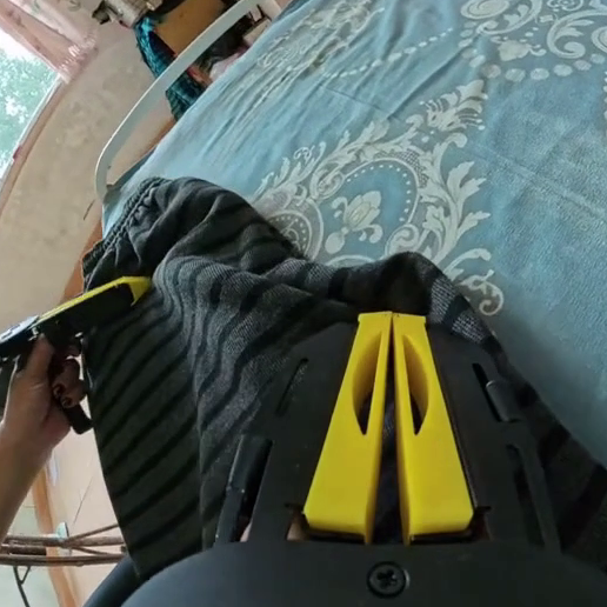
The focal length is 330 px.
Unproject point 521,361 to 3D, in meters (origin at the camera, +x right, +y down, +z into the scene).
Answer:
(0.095, 0.025, 0.122)

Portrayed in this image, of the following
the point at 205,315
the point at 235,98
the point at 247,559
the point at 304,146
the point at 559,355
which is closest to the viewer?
the point at 247,559

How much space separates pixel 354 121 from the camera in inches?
9.87

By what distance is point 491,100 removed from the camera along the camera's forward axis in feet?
0.58

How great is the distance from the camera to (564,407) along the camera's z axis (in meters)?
0.10

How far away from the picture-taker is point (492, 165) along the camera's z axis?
0.16 m

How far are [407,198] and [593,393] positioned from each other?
15.1 cm

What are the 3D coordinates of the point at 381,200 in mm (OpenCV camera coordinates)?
(48, -67, 203)

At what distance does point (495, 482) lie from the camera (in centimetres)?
5.4

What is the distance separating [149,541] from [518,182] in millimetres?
333

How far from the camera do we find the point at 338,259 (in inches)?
8.20

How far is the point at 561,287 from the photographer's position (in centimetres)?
12.0

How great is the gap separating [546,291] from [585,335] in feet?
0.09

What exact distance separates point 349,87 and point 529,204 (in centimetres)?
21.7

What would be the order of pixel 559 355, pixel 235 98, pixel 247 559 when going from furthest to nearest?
pixel 235 98, pixel 559 355, pixel 247 559

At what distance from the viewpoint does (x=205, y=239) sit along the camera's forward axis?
9.04 inches

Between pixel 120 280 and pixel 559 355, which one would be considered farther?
pixel 120 280

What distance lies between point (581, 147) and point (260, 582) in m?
0.23

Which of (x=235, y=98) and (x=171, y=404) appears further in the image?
(x=235, y=98)

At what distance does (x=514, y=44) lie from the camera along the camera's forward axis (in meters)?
0.18

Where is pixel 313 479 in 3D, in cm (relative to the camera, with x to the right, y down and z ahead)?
(0.1, 3.7, 6.5)

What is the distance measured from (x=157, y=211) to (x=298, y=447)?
0.29 meters

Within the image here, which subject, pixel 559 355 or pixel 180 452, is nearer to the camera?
pixel 559 355
